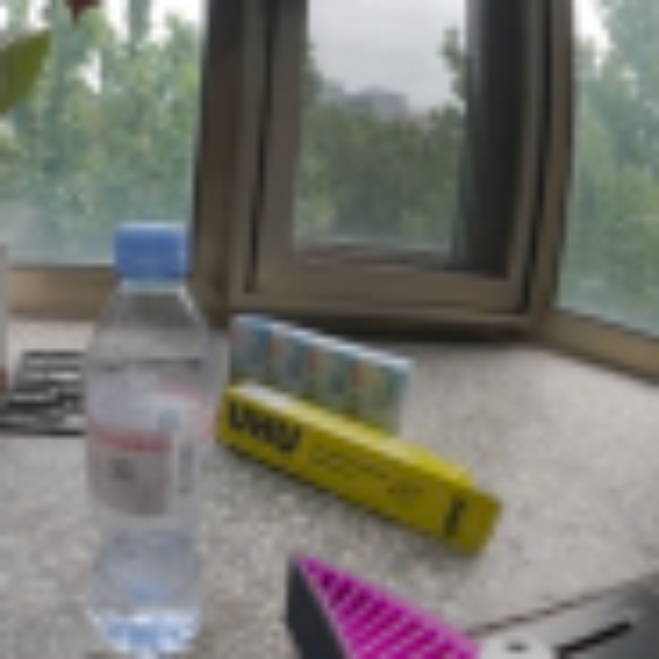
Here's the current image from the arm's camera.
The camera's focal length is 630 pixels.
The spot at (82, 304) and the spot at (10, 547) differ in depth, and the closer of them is the spot at (10, 547).
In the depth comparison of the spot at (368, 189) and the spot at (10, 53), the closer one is the spot at (10, 53).
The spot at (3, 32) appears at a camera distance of 31 inches.
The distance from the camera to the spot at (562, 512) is 21 inches.
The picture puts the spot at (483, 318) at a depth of 43 inches.
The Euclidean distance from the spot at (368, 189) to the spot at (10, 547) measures 33 inches.
